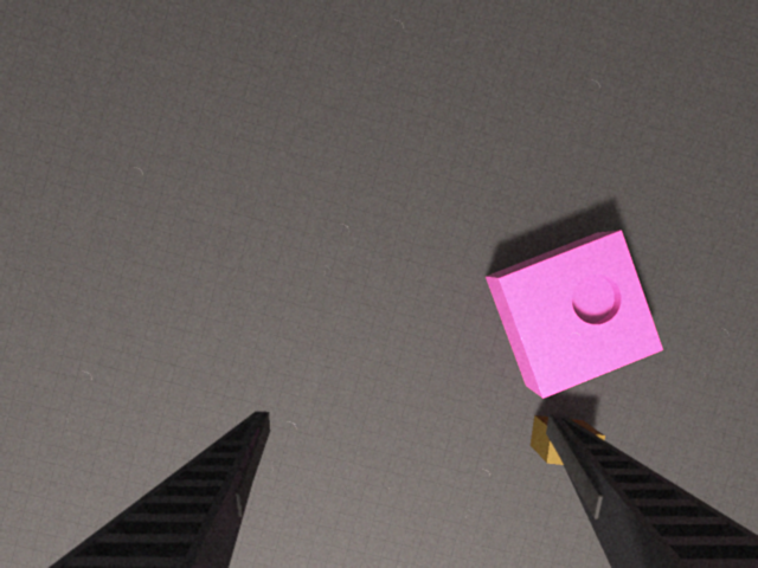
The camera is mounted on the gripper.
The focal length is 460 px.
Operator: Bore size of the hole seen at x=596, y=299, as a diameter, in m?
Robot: 0.04
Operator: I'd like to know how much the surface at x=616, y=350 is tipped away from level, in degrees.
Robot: 0
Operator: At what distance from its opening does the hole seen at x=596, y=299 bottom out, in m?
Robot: 0.01
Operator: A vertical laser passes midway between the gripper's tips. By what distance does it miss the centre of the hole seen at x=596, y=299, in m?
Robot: 0.16
